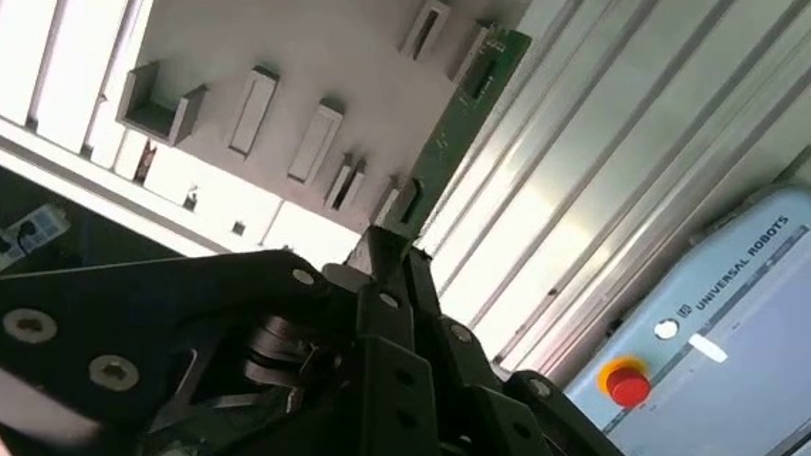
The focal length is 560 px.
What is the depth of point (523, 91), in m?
0.371
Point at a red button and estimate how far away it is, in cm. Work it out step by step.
Pixel: (627, 384)
Edge pixels: (617, 369), (639, 403)
Size in pixels = √((639 - 617)² + (403 - 369)²) = 40 px
Actual size ≈ 3.0 cm
Depth = focal length · actual size / size in pixels = 560 · 3.0 / 40 = 42.0 cm
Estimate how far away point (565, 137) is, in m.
0.384
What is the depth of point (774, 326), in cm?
41.3
